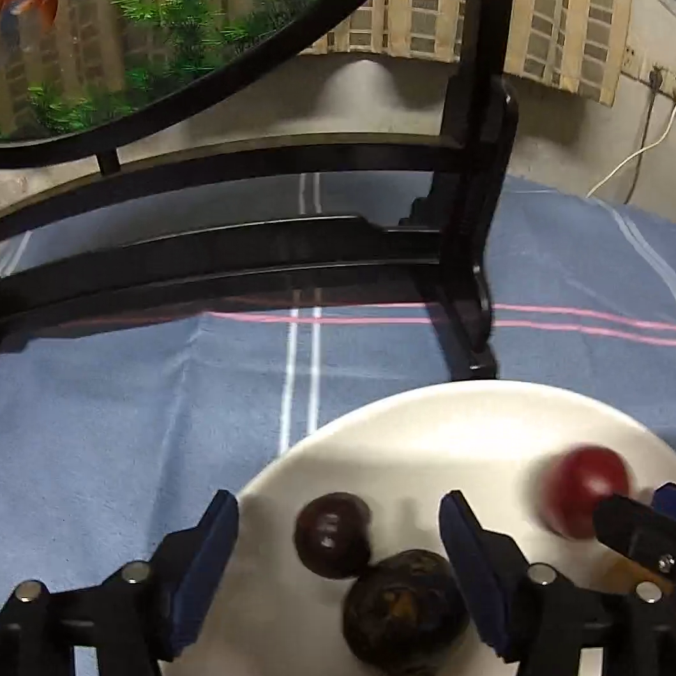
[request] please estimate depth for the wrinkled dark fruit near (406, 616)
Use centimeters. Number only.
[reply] 11
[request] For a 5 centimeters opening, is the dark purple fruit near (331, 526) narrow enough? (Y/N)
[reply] Y
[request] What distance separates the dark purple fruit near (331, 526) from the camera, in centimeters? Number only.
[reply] 13
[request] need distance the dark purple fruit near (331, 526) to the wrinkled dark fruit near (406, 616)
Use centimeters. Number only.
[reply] 4
